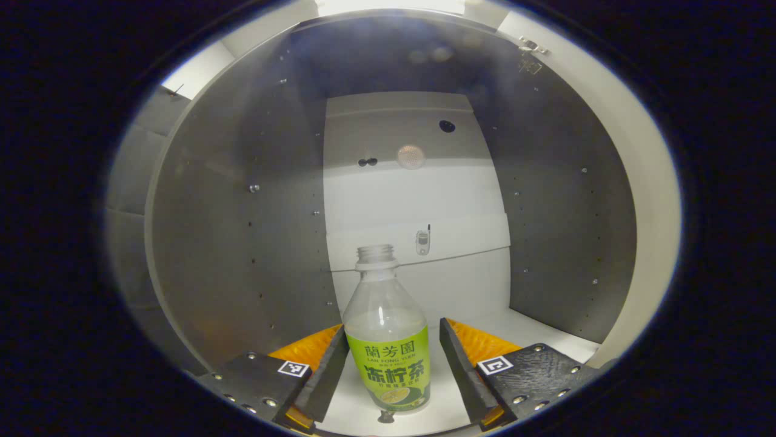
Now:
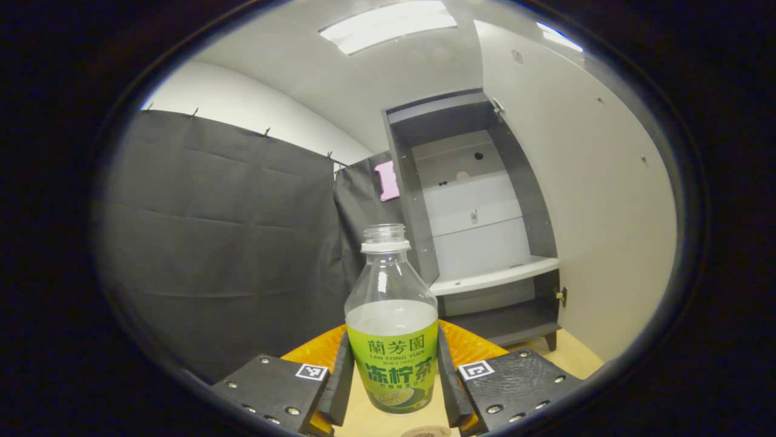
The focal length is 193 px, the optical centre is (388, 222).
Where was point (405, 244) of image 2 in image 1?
moved
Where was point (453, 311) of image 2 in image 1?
hidden
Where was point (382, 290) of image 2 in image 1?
moved
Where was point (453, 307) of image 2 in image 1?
hidden
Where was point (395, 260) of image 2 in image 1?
moved
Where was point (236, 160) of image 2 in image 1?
out of view
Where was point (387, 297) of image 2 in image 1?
moved
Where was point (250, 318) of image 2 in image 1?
out of view
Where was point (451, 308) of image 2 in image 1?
hidden
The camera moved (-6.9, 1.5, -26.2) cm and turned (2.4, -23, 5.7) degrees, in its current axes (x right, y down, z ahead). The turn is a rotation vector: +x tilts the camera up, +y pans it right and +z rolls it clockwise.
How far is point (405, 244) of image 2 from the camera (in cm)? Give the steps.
Same point in image 1: it moved, so can't triangulate
Depth ~ 11.8 cm
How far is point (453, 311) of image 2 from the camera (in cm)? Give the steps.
Same point in image 1: hidden, so can't triangulate
Depth ~ 66.7 cm
